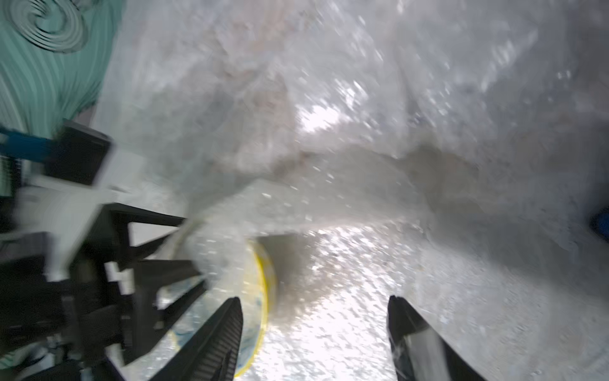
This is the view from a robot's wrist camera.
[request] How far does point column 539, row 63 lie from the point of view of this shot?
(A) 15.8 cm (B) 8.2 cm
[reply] (A)
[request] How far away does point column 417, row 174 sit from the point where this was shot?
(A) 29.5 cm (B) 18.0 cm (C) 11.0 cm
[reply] (B)
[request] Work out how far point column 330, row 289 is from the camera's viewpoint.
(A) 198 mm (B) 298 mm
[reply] (A)
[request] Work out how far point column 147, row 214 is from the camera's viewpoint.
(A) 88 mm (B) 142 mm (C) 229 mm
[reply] (C)
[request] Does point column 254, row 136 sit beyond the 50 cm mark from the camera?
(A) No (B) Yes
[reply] (A)
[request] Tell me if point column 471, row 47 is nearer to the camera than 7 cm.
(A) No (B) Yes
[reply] (A)
